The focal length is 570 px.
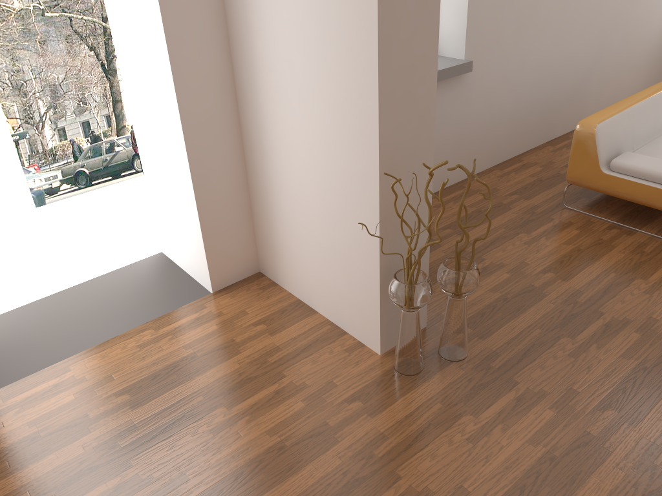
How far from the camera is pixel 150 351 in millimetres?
3081

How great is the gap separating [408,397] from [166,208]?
1943 millimetres

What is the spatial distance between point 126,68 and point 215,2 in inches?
30.0

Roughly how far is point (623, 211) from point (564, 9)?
6.21ft

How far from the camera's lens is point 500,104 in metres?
4.77

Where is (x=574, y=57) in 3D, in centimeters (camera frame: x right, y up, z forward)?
(223, 175, 524)

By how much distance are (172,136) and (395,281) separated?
4.91 feet

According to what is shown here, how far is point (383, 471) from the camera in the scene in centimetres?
235

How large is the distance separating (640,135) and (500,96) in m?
1.10

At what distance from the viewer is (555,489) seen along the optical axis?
224 centimetres

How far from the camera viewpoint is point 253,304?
134 inches

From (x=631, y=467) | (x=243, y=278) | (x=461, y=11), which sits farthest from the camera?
(x=461, y=11)

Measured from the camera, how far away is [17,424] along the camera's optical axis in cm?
267

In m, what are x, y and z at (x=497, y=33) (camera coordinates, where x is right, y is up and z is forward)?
(1.28, 1.65, 4.41)

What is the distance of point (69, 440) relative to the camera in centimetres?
257

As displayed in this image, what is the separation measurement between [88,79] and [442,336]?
3.57 meters

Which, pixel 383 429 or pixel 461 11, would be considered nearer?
pixel 383 429

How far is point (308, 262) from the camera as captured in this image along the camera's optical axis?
3.19 meters

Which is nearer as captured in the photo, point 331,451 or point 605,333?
point 331,451

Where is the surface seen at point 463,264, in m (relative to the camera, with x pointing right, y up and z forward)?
(0.64, -0.08, 2.78)

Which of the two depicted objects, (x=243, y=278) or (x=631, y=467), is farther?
(x=243, y=278)

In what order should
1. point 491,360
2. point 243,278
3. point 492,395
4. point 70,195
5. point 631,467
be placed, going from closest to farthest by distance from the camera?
point 631,467 → point 492,395 → point 491,360 → point 243,278 → point 70,195

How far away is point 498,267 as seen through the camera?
3.62 m
